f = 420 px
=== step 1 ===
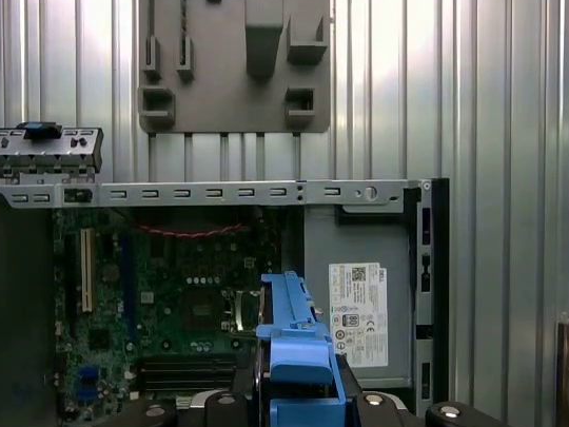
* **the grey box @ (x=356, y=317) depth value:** 309 millimetres
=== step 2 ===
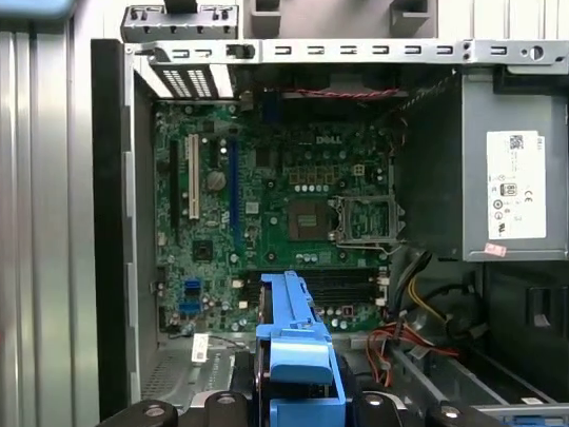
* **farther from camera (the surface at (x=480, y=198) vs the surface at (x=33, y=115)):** The surface at (x=33, y=115)
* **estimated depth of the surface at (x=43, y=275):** 437 millimetres
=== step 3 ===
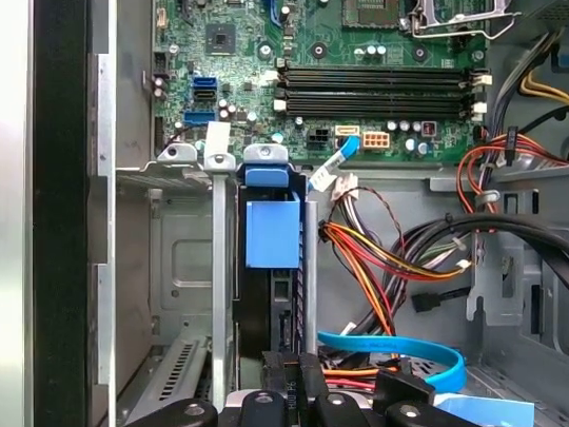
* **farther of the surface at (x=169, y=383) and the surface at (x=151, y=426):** The surface at (x=169, y=383)
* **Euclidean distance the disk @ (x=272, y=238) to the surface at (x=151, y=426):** 86 millimetres
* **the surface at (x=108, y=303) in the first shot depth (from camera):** 432 millimetres
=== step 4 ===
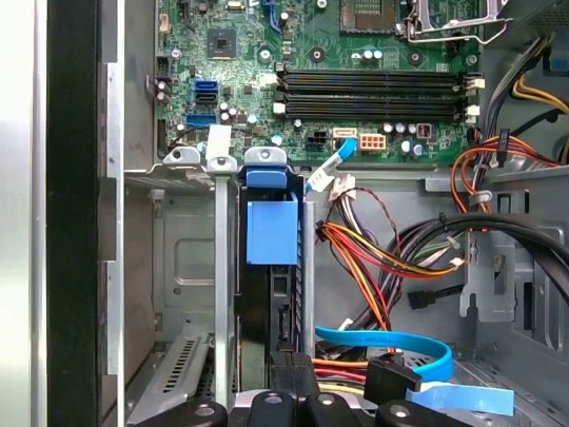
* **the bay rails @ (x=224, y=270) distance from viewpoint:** 178 millimetres
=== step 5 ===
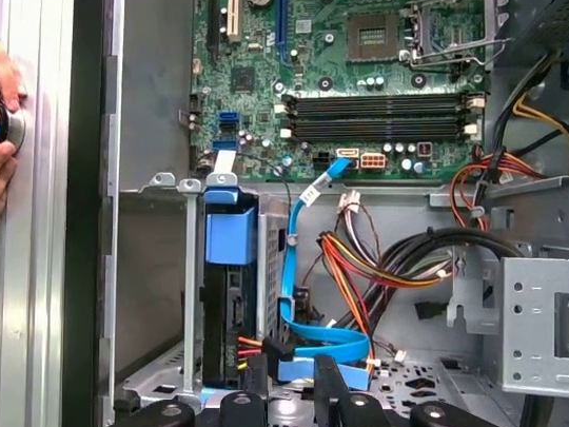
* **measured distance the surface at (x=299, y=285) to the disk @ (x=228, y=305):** 152 millimetres
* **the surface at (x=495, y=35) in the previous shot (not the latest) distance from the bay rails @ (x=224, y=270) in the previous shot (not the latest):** 273 millimetres
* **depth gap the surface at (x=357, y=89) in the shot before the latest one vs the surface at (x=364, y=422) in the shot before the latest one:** 216 millimetres
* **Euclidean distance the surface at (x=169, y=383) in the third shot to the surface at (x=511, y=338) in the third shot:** 230 millimetres
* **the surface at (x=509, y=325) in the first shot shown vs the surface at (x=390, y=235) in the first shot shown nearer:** The surface at (x=390, y=235) in the first shot shown
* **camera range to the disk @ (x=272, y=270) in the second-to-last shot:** 181 millimetres
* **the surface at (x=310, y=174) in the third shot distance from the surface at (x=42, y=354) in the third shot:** 225 millimetres
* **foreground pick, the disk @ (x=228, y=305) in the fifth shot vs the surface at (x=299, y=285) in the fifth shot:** The disk @ (x=228, y=305) in the fifth shot
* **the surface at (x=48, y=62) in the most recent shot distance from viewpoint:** 428 millimetres
